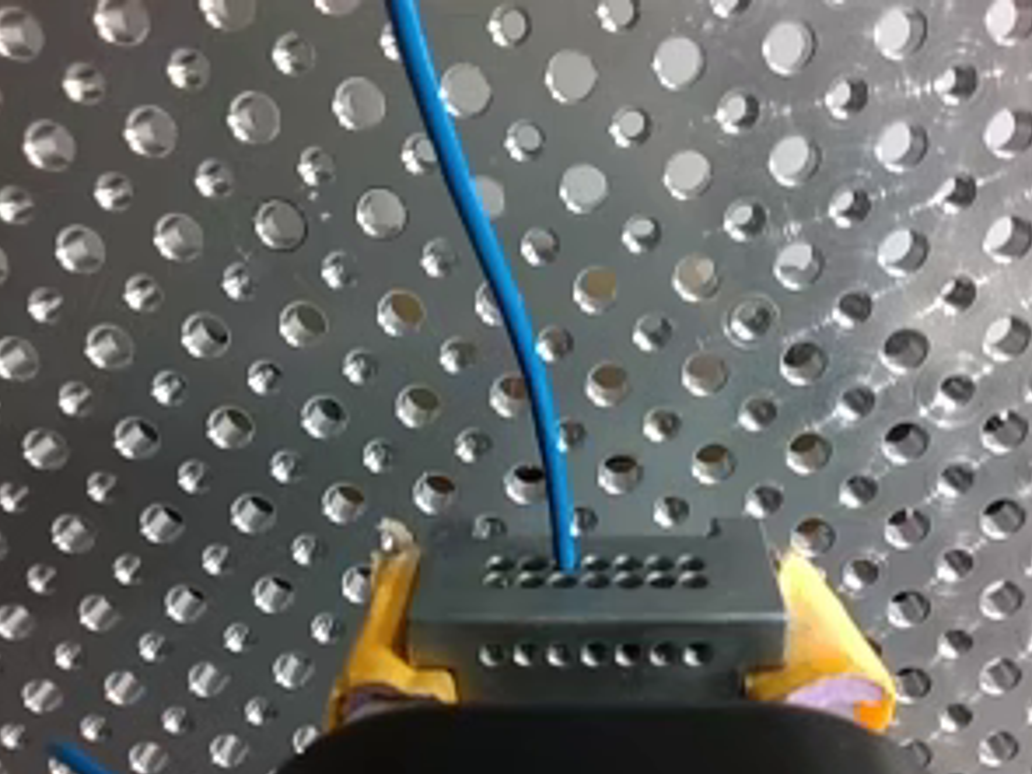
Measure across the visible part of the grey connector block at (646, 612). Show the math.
True size: about 4.1 cm
Edges: (410, 616), (784, 611)
Size in pixels = sqrt((784 - 410)^2 + (616 - 611)^2) = 374 px
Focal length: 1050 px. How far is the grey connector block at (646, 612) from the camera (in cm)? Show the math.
Depth = focal length * true size / size in pixels = 1050 * 4.1 / 374 = 11.5 cm
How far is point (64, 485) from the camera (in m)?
0.23
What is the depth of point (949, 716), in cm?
25.0
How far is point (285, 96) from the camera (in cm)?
19.8
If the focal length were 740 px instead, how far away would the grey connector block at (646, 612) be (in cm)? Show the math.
Depth = focal length * true size / size in pixels = 740 * 4.1 / 374 = 8.1 cm
